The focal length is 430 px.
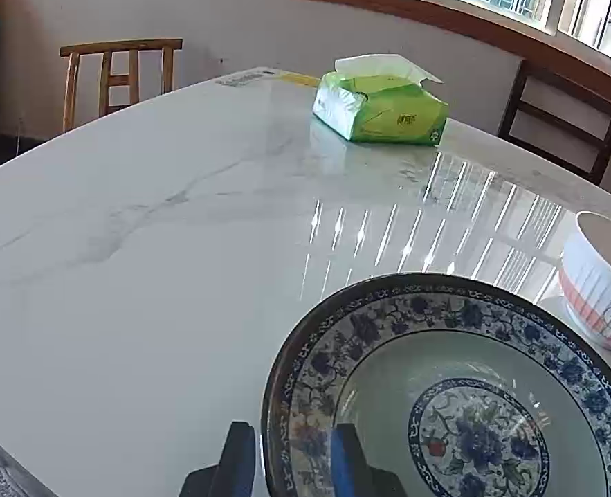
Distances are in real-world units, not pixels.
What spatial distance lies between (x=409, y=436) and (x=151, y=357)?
12.3 cm

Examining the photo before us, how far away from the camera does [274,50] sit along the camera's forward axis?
1.239m

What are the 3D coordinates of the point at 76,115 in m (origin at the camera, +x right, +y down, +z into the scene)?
(-0.901, -0.570, 1.477)

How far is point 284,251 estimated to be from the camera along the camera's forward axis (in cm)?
27.1

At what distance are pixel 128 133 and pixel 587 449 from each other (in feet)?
1.532

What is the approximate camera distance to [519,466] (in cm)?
15.4

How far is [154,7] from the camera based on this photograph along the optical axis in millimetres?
1268

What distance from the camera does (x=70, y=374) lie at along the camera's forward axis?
0.556 feet

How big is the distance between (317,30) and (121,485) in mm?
1282

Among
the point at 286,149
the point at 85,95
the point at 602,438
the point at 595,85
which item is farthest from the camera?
the point at 85,95

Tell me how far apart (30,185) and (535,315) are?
38.7 centimetres

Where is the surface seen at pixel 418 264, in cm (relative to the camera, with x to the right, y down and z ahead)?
(7.8, 0.9, 28.6)

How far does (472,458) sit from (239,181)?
0.267m

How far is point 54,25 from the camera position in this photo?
1401 mm

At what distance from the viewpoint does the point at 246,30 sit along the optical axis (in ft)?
4.030

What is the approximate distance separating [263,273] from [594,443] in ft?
0.684

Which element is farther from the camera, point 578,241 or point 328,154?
point 328,154

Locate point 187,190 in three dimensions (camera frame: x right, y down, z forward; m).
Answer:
(-0.091, -0.047, 0.320)

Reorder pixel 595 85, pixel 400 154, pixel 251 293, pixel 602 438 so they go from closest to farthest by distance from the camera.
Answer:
pixel 602 438, pixel 251 293, pixel 400 154, pixel 595 85

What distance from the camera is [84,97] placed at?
142.4 centimetres

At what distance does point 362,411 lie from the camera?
0.166 metres

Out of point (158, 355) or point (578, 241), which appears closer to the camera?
point (158, 355)
